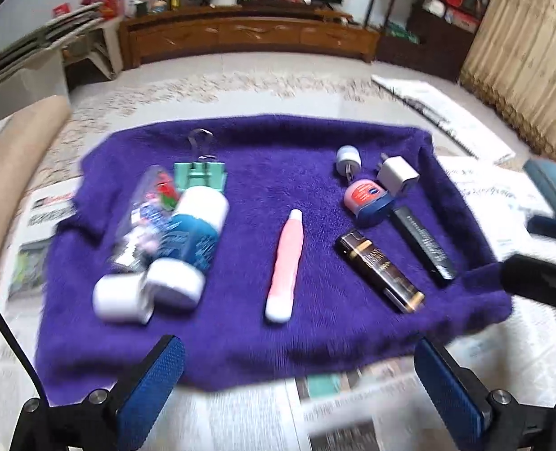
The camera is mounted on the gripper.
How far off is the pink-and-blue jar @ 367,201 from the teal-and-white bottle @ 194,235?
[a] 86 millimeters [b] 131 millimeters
[b] 131 millimeters

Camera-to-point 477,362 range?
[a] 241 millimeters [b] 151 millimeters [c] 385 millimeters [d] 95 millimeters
[b] 151 millimeters

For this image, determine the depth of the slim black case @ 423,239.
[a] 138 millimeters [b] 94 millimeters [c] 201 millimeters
[c] 201 millimeters

